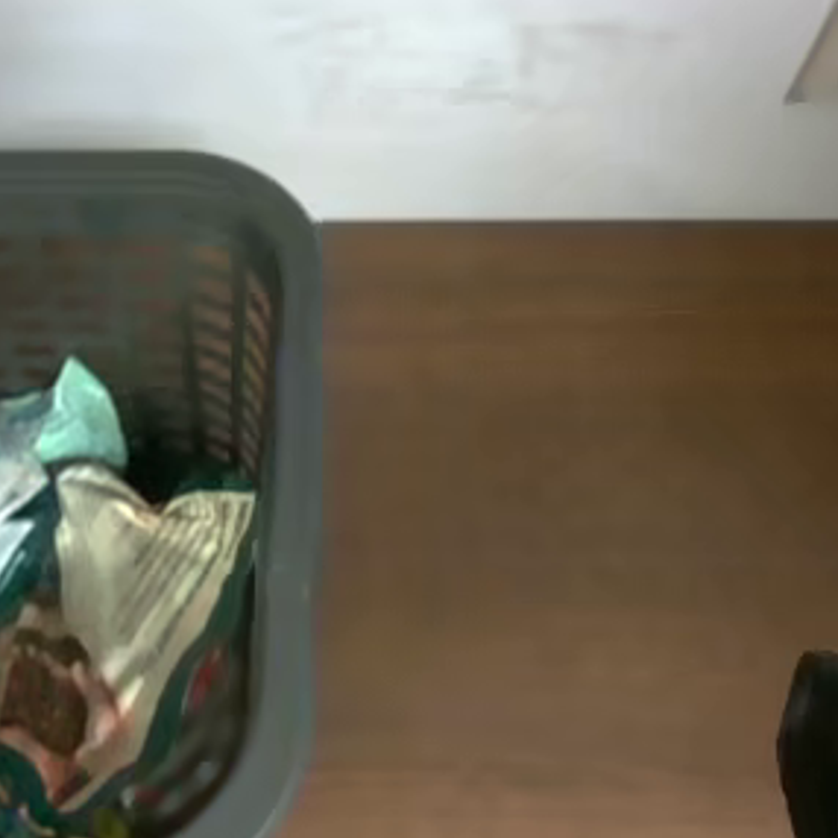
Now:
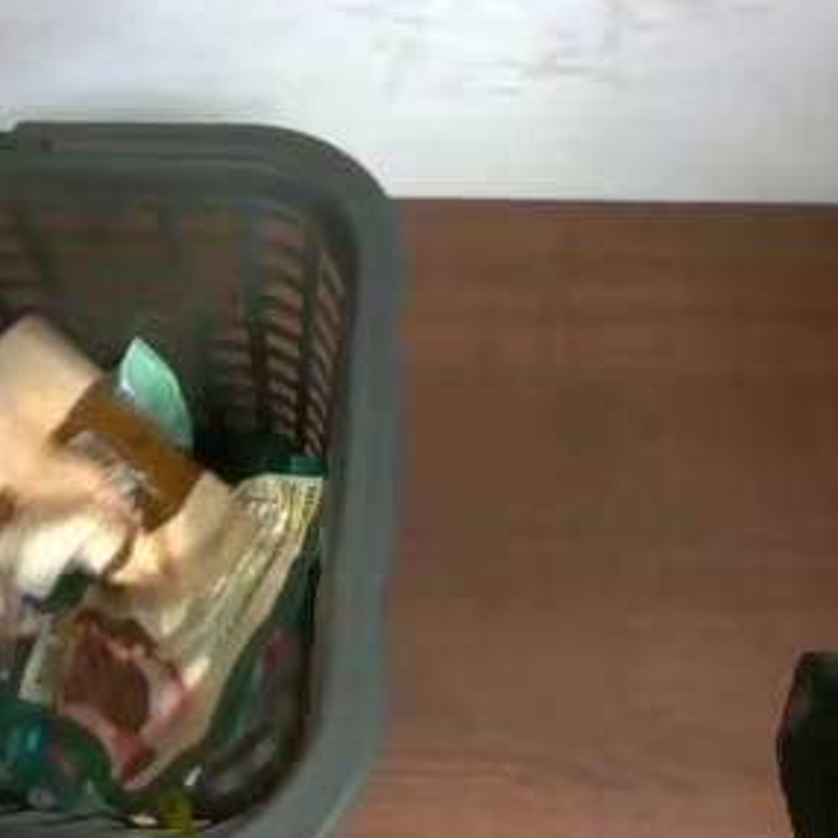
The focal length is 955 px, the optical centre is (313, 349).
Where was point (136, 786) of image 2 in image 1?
[70, 808]
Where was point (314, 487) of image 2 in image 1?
[247, 503]
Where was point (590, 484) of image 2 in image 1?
[520, 496]
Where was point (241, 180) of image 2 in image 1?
[167, 203]
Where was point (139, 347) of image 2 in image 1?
[72, 368]
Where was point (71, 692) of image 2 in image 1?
[5, 716]
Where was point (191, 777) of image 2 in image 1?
[128, 799]
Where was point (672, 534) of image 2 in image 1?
[600, 541]
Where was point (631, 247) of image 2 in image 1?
[554, 265]
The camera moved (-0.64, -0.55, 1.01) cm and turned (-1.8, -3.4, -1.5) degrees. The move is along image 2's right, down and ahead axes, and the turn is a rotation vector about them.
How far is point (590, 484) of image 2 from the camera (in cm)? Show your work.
Match in image 1: (520, 496)
Lens distortion: small
Corrected for the turn = (520, 496) rotated by (1.8, 3.4, 1.5) degrees = (576, 474)
Shift in x = 576 - 590 = -14 px
Pixels from centre = 576 - 313 = 263 px
Depth = (focal length * move right - pixels from centre * move ahead) / shift = (955 * (-0.64) - 263 * 1.01) / (-14) = (-611.2 - 265.63) / (-14) = -876.83 / (-14) = 62.6 cm
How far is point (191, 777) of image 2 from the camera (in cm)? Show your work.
Match in image 1: (128, 799)
Lens distortion: small
Corrected for the turn = (128, 799) rotated by (1.8, 3.4, 1.5) degrees = (177, 755)
Shift in y = 755 - 777 = -22 px
Pixels from centre = 755 - 349 = 406 px
Depth = (focal length * move down - pixels from centre * move ahead) / shift = (955 * (-0.55) - 406 * 1.01) / (-22) = (-525.25 - 410.06) / (-22) = -935.31 / (-22) = 42.5 cm
